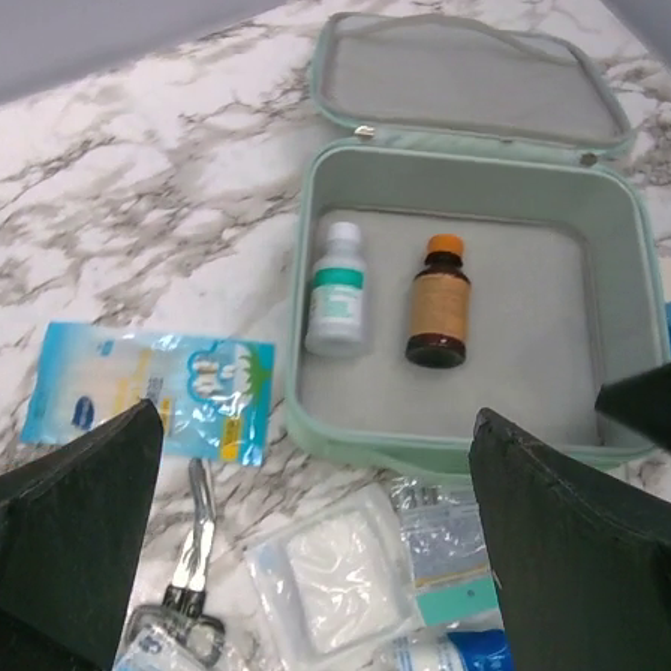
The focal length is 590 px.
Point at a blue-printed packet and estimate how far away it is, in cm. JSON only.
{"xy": [144, 387], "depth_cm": 42.5}
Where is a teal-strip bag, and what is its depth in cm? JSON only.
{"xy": [459, 587], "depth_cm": 39.3}
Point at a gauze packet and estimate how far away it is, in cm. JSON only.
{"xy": [328, 577], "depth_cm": 38.5}
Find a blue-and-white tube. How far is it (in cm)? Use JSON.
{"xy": [450, 667], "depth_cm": 36.3}
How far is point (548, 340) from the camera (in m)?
0.473
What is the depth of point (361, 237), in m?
0.495
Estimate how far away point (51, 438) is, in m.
0.416
